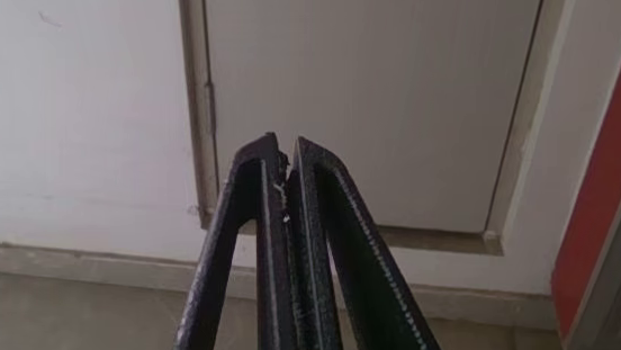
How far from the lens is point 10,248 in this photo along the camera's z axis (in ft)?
4.859

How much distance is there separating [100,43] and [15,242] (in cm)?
55.8

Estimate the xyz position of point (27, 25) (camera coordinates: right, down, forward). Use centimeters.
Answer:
(-45.6, -24.2, 114.2)

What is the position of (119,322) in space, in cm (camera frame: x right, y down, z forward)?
(-38.5, 29.6, 143.8)

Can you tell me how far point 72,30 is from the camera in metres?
1.141

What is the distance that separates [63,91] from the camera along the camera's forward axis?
1.218m

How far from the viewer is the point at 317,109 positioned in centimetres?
123.6

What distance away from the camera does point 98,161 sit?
1.312 metres

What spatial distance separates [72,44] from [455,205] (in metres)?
0.718

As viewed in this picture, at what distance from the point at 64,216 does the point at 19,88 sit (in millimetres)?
302

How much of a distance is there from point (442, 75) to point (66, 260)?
83.9cm

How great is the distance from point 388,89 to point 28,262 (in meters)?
0.842

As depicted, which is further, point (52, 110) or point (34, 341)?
point (34, 341)

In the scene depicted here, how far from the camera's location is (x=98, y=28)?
1134 millimetres

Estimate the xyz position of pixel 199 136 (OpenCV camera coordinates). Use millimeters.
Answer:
(-198, -68, 1283)

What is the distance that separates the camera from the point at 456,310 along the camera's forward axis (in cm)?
146.0

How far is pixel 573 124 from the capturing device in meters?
1.177

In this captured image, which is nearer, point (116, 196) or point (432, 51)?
point (432, 51)

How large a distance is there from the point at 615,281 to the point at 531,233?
219mm

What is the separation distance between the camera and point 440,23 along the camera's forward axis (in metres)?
1.121
